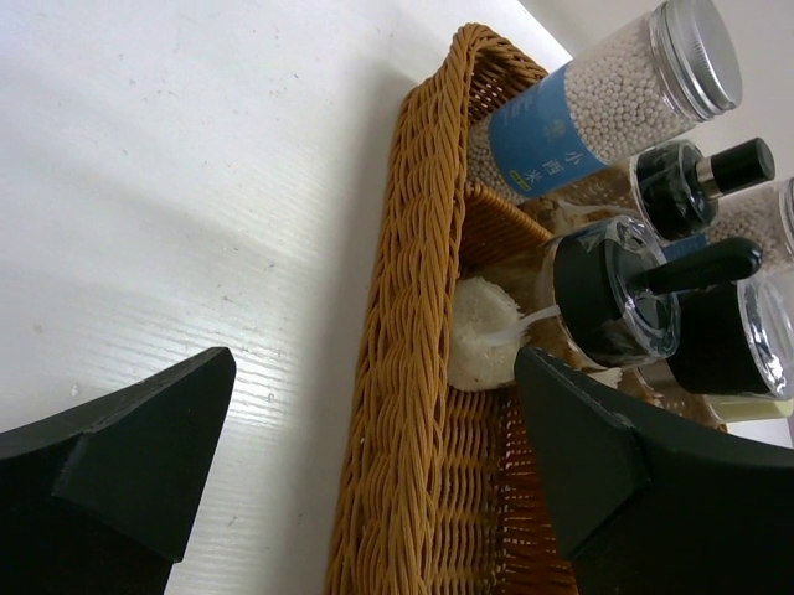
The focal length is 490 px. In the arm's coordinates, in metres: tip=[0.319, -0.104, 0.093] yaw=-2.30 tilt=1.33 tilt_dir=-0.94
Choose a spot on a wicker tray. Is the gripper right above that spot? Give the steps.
Wicker tray: at (462, 484)
Spot straight below the gripper: (260, 396)
Error right in the image ≈ 0.113 m
Error up in the image ≈ -0.035 m
Image right, in the arm's axes = (cos(yaw), sin(yaw)) = (cos(-2.30), sin(-2.30)) = (-0.666, -0.746)
Image up, in the arm's axes = (-sin(yaw), cos(yaw)) = (0.746, -0.666)
Move = error right · image right + error up · image up = 0.113 · (-0.666, -0.746) + (-0.035) · (0.746, -0.666) = (-0.101, -0.061) m
Target = tip + move = (0.319, -0.104) + (-0.101, -0.061) = (0.218, -0.165) m
Distance to move = √((-0.101)² + (-0.061)²) = 0.118 m
Lined up (within 0.02 m)? 0.118 ≥ 0.02, so no
